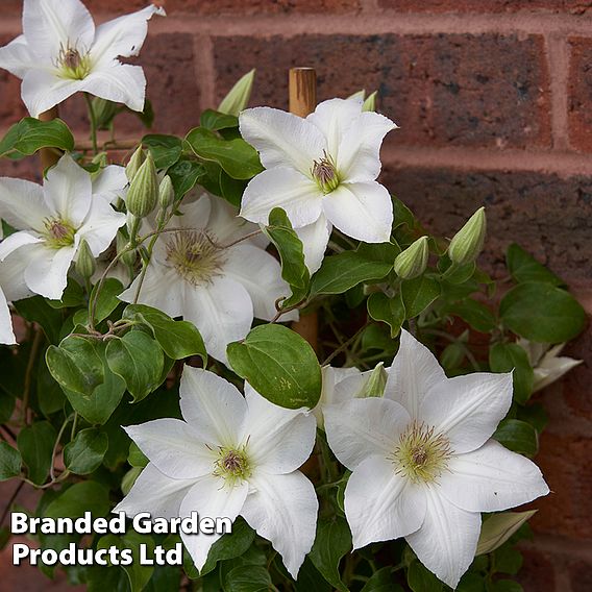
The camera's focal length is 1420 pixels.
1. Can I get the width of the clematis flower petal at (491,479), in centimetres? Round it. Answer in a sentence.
The physical width of the clematis flower petal at (491,479) comes out to 4 centimetres.
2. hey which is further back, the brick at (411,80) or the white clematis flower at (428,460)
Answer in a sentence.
For the brick at (411,80) versus the white clematis flower at (428,460), the deeper object is the brick.
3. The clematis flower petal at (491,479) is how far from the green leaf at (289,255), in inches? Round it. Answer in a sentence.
The segment joining the green leaf at (289,255) and the clematis flower petal at (491,479) has a length of 7 inches.
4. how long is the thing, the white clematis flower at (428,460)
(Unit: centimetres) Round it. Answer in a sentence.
From one end to the other, the white clematis flower at (428,460) is roughly 14 centimetres.
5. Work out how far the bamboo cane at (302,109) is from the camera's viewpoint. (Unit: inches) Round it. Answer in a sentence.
In this image, the depth of the bamboo cane at (302,109) is roughly 33 inches.
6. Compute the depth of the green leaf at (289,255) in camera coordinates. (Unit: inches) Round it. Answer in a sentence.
From the lens, the green leaf at (289,255) is about 30 inches away.
